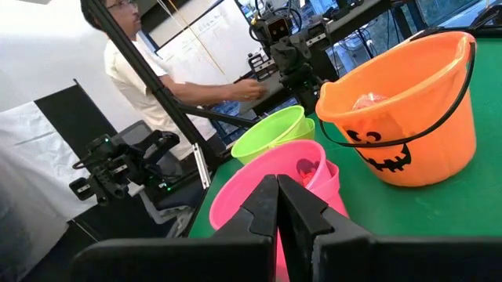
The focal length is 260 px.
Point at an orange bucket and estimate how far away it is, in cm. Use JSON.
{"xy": [410, 135], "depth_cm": 24.3}
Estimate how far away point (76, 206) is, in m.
2.041
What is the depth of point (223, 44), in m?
2.420
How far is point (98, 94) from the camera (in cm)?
236.2
